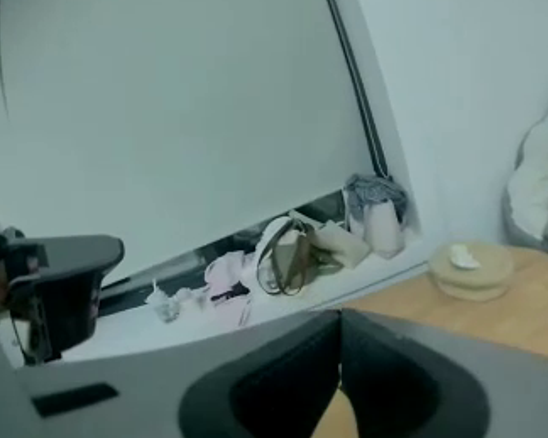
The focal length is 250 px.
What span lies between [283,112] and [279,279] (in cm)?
67.3

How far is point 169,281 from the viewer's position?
4.542ft

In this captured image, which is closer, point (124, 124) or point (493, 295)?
point (493, 295)

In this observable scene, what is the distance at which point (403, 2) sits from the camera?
0.59 metres

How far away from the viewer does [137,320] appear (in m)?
1.37

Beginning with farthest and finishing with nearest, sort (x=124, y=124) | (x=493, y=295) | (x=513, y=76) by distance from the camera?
(x=124, y=124) > (x=513, y=76) > (x=493, y=295)

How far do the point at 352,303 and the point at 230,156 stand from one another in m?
0.75

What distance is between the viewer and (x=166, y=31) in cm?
88.4

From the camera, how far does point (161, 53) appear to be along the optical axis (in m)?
0.92

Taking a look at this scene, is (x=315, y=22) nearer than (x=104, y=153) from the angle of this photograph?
Yes

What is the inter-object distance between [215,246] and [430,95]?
1.12 metres

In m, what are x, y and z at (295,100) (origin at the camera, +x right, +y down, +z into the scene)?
(0.072, -0.486, 0.988)

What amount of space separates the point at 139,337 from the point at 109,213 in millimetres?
623

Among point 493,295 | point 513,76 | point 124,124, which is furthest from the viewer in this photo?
point 124,124

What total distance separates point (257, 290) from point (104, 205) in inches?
31.80

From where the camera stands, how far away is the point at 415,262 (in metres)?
0.92

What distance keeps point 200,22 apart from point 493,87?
3.909 feet

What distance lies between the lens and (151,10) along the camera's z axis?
853mm

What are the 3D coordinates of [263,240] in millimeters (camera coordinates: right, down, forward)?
(-47, 92, 1099)

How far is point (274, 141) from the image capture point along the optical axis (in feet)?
3.46

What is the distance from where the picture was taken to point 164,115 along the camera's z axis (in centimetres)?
101.2

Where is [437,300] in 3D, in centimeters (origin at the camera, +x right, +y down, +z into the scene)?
(40.6, 22.3, 56.2)

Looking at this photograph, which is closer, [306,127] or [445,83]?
[445,83]
